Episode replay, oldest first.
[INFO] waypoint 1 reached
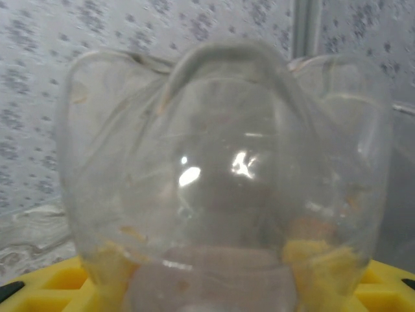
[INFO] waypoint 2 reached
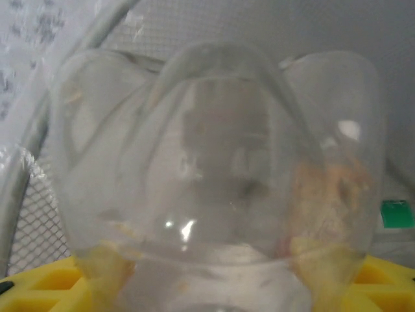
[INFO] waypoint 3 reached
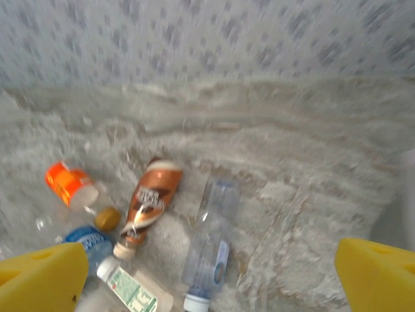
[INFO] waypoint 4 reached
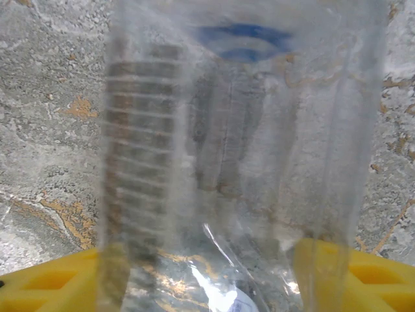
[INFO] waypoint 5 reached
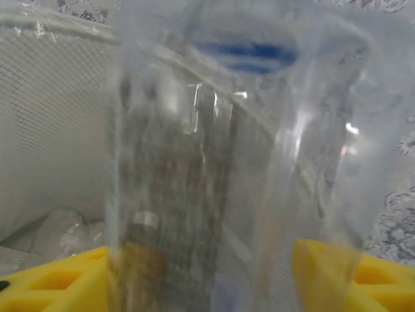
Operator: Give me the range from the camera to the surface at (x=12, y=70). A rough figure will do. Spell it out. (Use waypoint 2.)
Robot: three hundred forty-five millimetres
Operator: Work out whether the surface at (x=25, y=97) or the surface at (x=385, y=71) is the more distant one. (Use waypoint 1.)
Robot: the surface at (x=25, y=97)
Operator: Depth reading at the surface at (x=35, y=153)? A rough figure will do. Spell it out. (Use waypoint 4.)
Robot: eighty-nine millimetres
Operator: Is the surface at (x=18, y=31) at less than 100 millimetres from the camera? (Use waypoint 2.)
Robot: no
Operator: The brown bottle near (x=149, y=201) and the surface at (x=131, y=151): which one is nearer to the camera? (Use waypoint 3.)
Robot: the brown bottle near (x=149, y=201)
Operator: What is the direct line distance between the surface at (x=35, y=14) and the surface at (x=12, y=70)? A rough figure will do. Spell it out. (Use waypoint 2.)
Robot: ninety-four millimetres
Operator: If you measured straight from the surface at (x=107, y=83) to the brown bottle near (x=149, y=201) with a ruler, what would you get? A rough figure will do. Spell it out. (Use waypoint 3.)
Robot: three hundred seventy-two millimetres
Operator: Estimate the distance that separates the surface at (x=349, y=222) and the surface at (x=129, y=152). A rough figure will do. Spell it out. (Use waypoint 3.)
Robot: three hundred ninety-eight millimetres
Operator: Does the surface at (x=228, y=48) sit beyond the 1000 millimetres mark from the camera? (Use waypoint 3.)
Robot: no
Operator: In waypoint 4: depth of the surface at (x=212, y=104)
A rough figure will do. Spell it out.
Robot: eighty-five millimetres
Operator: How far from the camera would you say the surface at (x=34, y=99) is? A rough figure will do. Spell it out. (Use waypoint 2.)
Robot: four hundred two millimetres
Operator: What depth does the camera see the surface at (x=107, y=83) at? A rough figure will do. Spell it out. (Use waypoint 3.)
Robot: six hundred fifteen millimetres
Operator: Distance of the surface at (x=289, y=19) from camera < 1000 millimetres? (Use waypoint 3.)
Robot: yes
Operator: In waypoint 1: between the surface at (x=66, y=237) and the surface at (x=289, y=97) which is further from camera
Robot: the surface at (x=66, y=237)
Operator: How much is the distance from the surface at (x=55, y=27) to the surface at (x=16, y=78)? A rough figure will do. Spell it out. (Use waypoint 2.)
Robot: one hundred four millimetres
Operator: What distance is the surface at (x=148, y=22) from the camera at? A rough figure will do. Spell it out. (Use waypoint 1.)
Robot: four hundred thirty-seven millimetres
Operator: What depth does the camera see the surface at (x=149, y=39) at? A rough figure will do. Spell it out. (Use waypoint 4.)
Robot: eighty-two millimetres
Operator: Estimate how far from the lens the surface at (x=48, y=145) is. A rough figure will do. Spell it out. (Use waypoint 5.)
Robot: one hundred seventy-one millimetres
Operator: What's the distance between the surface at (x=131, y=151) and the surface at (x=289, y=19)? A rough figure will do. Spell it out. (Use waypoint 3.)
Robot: three hundred sixty-nine millimetres
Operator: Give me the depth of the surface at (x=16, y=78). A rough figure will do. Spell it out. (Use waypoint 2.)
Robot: three hundred fifty-nine millimetres
